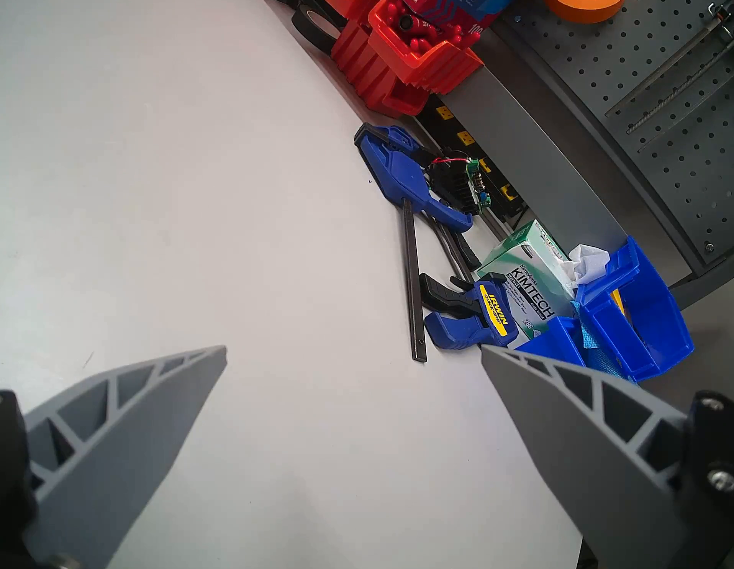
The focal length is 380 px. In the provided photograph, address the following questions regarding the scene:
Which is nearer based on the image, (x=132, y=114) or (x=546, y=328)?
(x=132, y=114)

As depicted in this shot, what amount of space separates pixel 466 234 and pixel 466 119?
0.602 feet

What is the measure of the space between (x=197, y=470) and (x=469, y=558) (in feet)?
0.597

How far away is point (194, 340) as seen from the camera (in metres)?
0.189

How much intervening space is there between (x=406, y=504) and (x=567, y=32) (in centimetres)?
60.0

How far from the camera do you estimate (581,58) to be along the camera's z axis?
0.460m

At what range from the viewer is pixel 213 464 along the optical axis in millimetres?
165

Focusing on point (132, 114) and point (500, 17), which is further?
point (500, 17)

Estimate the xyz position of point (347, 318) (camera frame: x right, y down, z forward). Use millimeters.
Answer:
(-14, 25, 273)

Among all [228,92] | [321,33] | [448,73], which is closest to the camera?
[228,92]

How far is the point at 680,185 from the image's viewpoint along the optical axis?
440mm

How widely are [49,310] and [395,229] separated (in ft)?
1.008

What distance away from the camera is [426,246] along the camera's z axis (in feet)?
1.344

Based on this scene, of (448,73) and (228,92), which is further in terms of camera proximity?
(448,73)

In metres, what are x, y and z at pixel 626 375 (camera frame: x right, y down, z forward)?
(0.256, 0.092, 0.350)

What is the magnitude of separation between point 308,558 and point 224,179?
241 millimetres

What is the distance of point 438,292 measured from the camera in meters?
0.350

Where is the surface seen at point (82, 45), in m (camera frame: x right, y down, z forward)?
(-0.222, -0.183, 0.233)

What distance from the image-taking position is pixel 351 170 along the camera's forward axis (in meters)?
0.400

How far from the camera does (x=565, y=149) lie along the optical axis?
516mm

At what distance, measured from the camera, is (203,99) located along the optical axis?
29.6cm

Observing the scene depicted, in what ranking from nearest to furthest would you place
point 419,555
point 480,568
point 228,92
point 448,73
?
point 419,555 < point 480,568 < point 228,92 < point 448,73

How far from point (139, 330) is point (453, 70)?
1.595 ft
